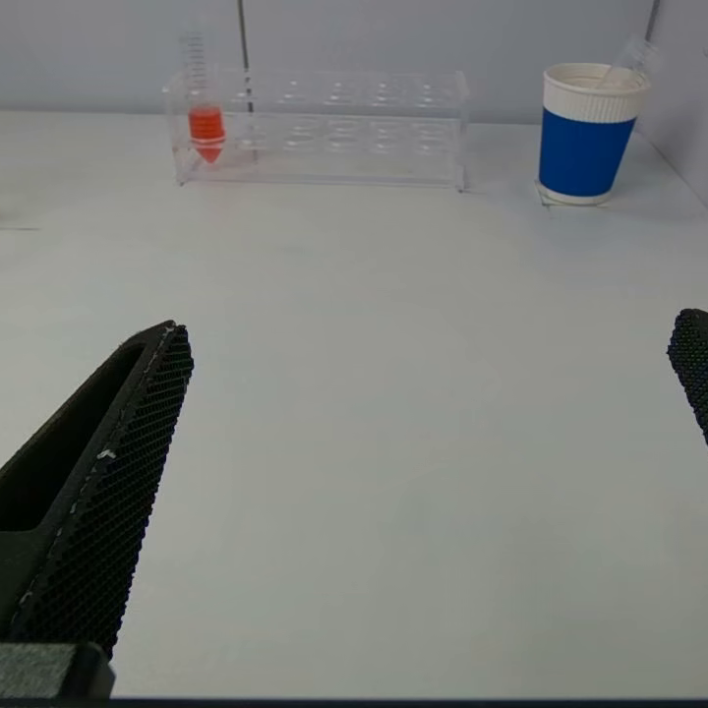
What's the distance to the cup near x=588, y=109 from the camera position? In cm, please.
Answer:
Depth: 45.3 cm.
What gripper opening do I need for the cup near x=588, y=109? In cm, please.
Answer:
Maybe 6.3 cm.
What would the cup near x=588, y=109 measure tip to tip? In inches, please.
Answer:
Probably 4.2 in.
